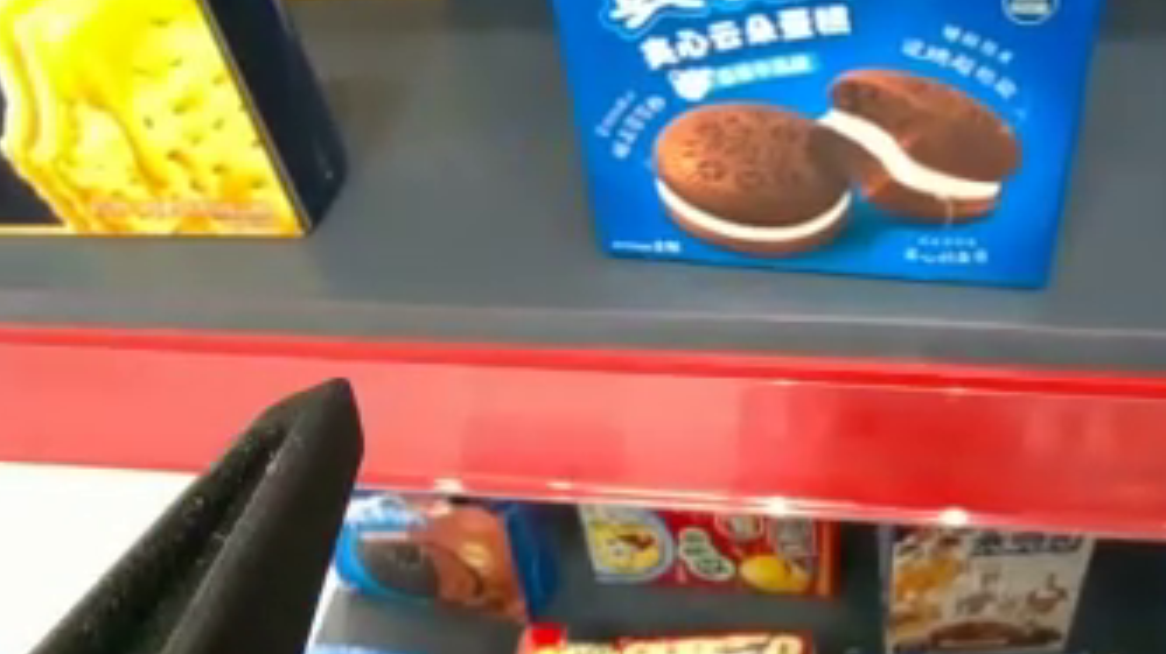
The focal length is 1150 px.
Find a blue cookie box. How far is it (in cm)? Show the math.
Pixel: (828, 57)
Edge pixels: (565, 66), (1087, 66)
Apparent size = 1087 - 565 = 522 px
True size ≈ 10.8 cm
Depth = focal length × true size / apparent size = 1150 × 10.8 / 522 = 23.8 cm
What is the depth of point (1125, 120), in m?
0.306
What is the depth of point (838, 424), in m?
0.273
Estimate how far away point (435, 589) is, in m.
0.682
